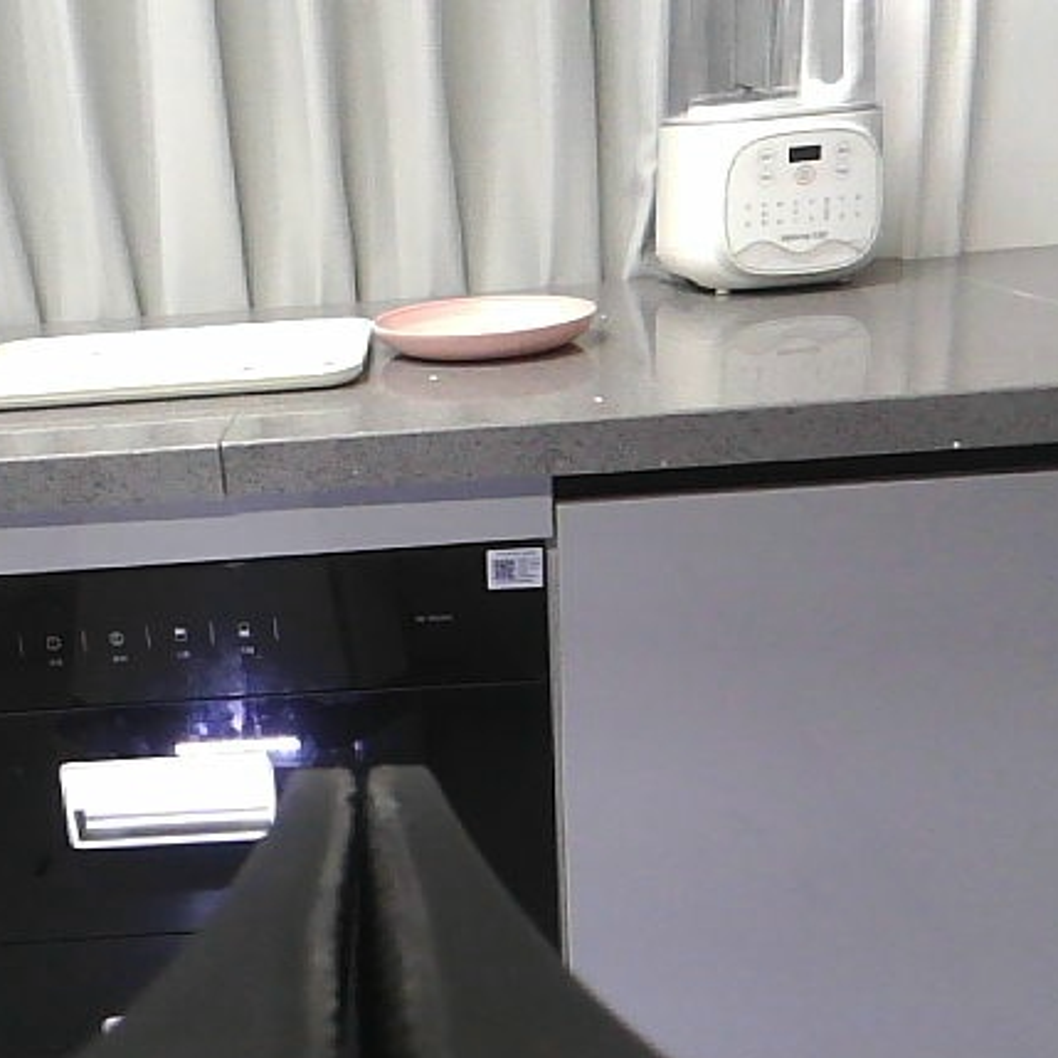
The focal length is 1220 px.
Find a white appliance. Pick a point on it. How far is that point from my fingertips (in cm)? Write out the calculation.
Where the fingertips would meet: at (361, 858), depth ≈ 12.0 cm
White appliance: at (770, 159), depth ≈ 116.4 cm
Ahead = object depth − fingertip depth = 116.4 − 12.0 = 104.4 cm
Right of the fingertips ≈ 38.8 cm
Down from the fingertips ≈ -40.5 cm
Distance = √(ahead² + right² + down²) = √(104.4² + 38.8² + (-40.5)²) = 118.5 cm
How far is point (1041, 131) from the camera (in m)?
1.34
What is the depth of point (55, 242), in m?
1.44
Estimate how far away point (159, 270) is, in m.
1.44
